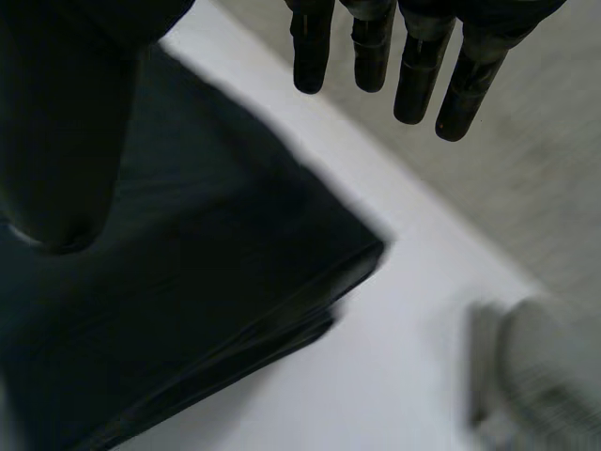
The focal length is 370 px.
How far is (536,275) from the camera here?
24.50 inches

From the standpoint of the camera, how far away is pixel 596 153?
53.5cm

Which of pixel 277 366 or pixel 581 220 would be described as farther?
pixel 581 220

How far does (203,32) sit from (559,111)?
550 mm

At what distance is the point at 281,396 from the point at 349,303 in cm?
11.4

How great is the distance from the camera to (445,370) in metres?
0.319

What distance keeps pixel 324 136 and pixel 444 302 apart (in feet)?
0.950

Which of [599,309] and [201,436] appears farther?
[599,309]

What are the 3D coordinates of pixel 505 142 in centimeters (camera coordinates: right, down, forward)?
(33.1, -12.7, 58.2)

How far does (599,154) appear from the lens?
53.3 centimetres

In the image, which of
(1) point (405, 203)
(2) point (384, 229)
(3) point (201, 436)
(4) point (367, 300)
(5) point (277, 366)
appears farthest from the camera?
(1) point (405, 203)

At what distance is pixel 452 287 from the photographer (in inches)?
17.53

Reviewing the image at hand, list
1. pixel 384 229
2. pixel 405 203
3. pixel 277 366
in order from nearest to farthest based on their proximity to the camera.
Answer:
1. pixel 277 366
2. pixel 384 229
3. pixel 405 203

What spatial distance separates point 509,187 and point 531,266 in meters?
0.142

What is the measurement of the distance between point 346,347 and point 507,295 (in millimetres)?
383

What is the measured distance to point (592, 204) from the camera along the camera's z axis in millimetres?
556

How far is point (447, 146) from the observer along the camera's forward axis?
24.47 inches

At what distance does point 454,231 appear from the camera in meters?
0.602

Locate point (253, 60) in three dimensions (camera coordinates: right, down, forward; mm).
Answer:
(-74, -272, 621)

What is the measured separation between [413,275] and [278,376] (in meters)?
0.237

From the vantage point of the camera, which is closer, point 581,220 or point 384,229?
point 384,229

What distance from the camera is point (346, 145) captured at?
592mm

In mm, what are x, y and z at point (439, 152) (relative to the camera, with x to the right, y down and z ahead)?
(244, -119, 631)
